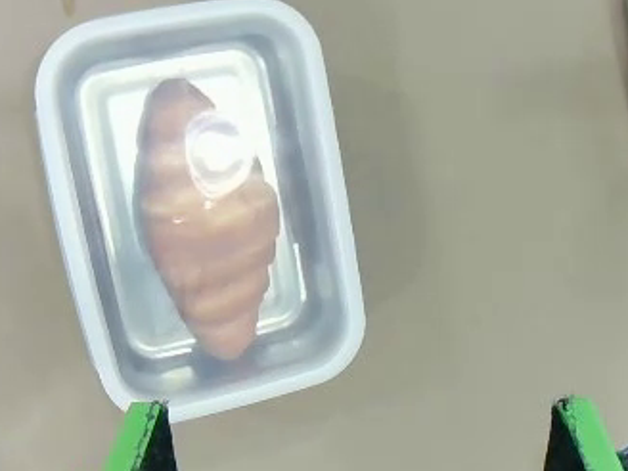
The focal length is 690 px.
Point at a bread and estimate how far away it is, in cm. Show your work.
Location: (209, 209)
Edges: (148, 96), (258, 315)
Span in pixels = sqrt((258 - 148)^2 + (315 - 96)^2) = 245 px
True span ≈ 13.4 cm
Depth = focal length * true span / span in pixels = 690 * 13.4 / 245 = 37.7 cm
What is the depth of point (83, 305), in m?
0.333
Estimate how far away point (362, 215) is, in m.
0.400
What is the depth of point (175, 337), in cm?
37.2
